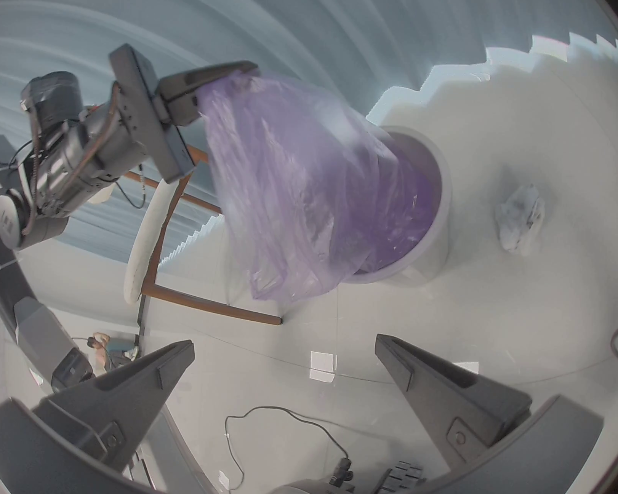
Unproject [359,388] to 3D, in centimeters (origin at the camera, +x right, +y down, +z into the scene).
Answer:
(11.9, 31.1, 37.6)

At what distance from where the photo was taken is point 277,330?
58.4 centimetres

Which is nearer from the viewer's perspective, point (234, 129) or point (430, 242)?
point (234, 129)

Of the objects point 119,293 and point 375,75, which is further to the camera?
point 119,293

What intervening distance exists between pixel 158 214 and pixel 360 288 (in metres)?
0.479

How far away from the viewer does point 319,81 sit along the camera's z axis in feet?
1.517

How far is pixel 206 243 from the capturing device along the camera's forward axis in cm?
124.1

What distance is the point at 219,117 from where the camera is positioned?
9.9 centimetres

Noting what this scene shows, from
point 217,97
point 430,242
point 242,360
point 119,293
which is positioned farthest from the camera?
point 119,293

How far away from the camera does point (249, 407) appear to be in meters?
0.559

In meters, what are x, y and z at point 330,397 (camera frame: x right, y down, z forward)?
(0.060, 0.362, 0.410)

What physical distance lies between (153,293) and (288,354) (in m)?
0.397

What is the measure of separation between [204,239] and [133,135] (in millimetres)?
1372

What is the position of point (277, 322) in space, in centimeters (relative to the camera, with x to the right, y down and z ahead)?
(-9.2, 22.9, 56.8)

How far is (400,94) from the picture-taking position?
0.518 metres

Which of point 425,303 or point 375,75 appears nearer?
point 425,303

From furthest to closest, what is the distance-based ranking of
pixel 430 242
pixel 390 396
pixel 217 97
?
pixel 390 396 → pixel 430 242 → pixel 217 97

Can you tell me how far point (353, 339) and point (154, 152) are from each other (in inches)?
18.65

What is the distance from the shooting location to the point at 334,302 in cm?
48.8

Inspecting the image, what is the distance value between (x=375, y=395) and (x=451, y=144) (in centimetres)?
59.2

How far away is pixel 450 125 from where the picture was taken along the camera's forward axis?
40.0 cm

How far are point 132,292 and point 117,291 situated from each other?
3506 millimetres

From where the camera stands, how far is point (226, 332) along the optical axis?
0.775 m
